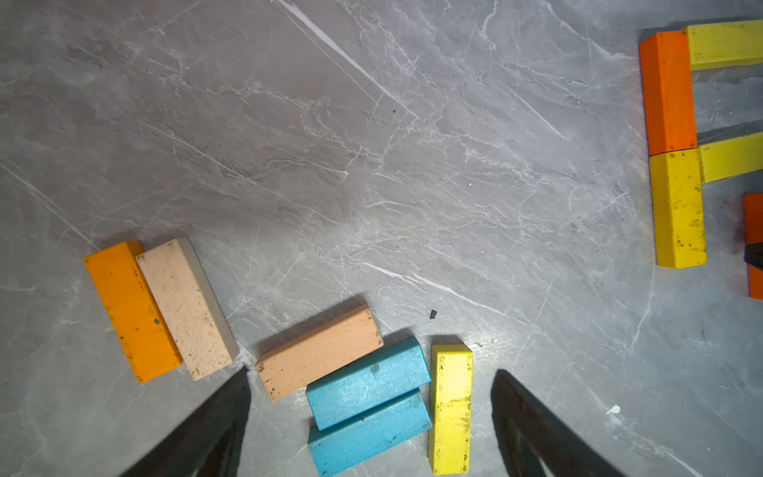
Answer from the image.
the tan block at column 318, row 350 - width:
3 cm
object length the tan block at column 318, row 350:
9 cm
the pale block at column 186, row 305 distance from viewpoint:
18 cm
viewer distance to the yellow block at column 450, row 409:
20 cm
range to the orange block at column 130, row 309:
18 cm
